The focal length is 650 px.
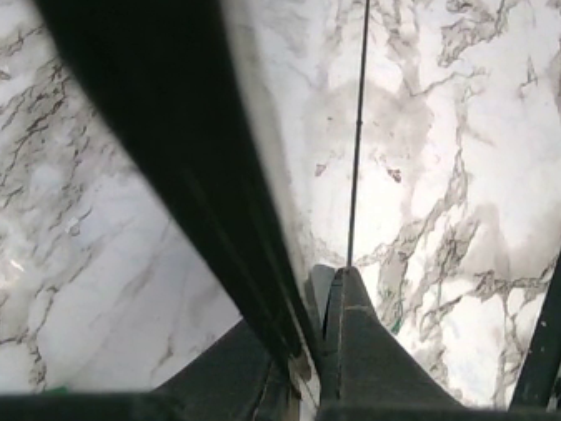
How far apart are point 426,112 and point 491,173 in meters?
0.051

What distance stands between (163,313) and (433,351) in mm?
129

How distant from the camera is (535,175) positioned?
1.204ft

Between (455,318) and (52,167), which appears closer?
(52,167)

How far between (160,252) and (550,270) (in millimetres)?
214

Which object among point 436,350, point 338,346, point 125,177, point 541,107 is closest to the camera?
point 338,346

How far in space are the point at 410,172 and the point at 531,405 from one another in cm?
13.5

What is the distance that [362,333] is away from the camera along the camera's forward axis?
99mm

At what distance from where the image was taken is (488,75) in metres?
0.376

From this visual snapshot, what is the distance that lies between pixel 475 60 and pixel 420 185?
0.318ft

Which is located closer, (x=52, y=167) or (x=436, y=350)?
(x=52, y=167)

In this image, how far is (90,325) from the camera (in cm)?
25.6

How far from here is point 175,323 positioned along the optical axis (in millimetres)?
268

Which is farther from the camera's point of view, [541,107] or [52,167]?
[541,107]

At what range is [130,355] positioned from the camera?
0.846ft

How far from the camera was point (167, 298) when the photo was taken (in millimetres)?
269

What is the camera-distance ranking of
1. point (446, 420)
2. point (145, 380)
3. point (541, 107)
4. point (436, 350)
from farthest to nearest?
1. point (541, 107)
2. point (436, 350)
3. point (145, 380)
4. point (446, 420)

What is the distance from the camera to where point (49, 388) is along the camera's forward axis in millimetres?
245

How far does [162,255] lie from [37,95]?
0.082 m

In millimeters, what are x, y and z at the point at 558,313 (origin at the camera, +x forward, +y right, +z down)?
(348, 154, 57)

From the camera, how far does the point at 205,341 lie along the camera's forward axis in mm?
270

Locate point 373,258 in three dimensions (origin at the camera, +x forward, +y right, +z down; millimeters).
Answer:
(311, 45, 23)

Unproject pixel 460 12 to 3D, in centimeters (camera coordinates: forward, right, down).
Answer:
(38.4, 10.9, -12.0)
